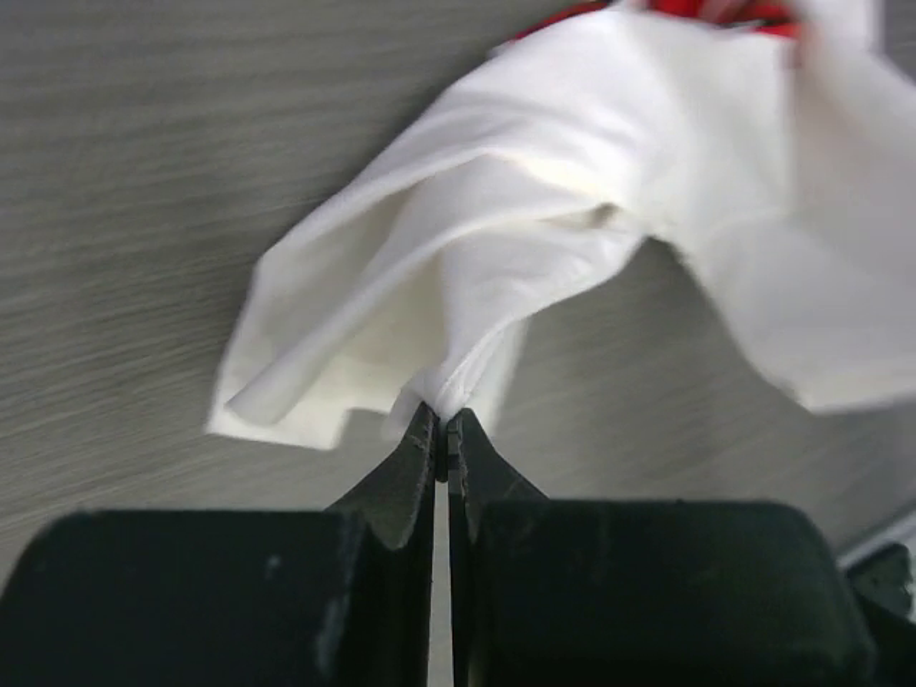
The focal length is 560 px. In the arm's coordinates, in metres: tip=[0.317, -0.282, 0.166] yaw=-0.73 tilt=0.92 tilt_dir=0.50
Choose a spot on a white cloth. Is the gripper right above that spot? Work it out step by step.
White cloth: pixel (624, 125)
Where the gripper would land: (340, 378)
Gap right in the picture ≈ 0.134 m
Gap up in the picture ≈ 0.126 m
Picture right, in the arm's axes = (cos(yaw), sin(yaw)) = (cos(-0.73), sin(-0.73)) = (0.745, -0.667)
Picture up, in the arm's axes = (-sin(yaw), cos(yaw)) = (0.667, 0.745)
Move = gap right × picture right + gap up × picture up = 0.134 × (0.745, -0.667) + 0.126 × (0.667, 0.745) = (0.184, 0.004) m
Goal = tip + move = (0.317, -0.282) + (0.184, 0.004) = (0.501, -0.278) m
Distance to move = √(0.184² + 0.004²) = 0.184 m
Lined up (within 0.02 m)? 0.184 ≥ 0.02, so no
